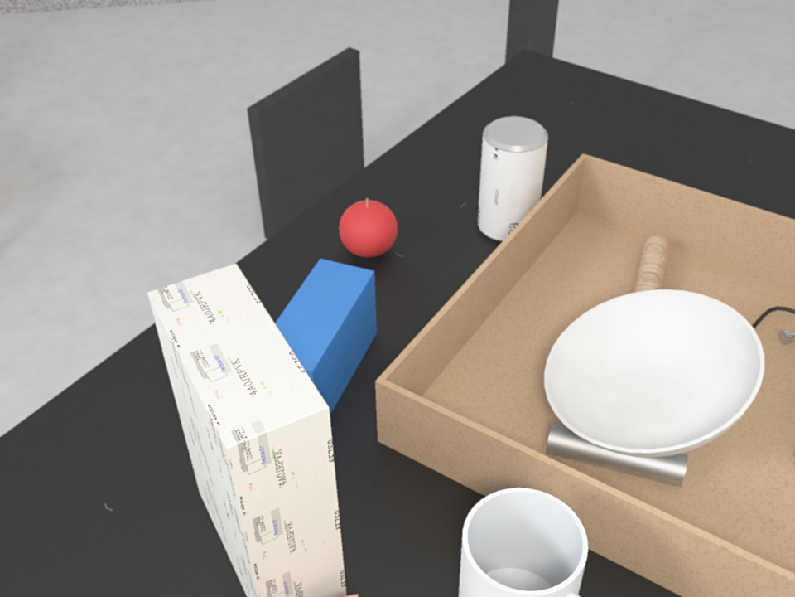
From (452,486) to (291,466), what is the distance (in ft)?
0.789

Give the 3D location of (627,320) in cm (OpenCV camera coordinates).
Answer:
(20.2, 1.9, 78.6)

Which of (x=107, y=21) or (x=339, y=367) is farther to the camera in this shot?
(x=107, y=21)

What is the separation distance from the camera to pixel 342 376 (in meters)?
0.801

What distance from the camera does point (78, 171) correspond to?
9.026 feet

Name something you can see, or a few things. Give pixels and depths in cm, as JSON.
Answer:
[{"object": "bowl", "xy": [654, 372], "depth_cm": 76.5}, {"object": "block", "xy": [331, 325], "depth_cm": 76.5}]

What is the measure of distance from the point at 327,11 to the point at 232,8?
0.391 metres

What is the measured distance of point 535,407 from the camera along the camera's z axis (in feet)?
2.600

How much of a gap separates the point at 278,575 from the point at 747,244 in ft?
1.949

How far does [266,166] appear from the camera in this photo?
7.559ft

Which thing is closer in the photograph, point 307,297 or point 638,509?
point 638,509

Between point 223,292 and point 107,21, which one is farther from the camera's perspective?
point 107,21

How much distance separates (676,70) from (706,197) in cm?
248.7

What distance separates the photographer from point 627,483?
730mm

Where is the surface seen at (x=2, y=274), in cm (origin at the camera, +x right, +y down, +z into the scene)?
(-105.4, -6.3, 238.1)

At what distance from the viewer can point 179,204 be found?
102.90 inches

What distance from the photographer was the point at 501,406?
79.4 centimetres

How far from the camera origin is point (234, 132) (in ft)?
9.557
